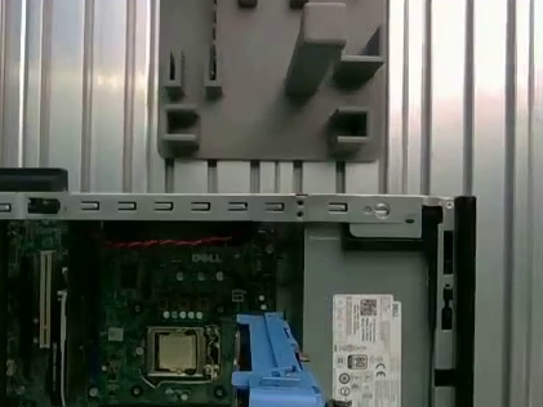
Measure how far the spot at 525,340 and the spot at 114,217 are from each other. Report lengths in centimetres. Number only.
39.8
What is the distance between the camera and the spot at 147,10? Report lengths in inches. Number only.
19.0
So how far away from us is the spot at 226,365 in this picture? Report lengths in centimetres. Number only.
45.2
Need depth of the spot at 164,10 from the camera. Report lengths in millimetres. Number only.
474
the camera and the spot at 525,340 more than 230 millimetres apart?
yep
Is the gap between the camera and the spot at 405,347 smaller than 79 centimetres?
yep
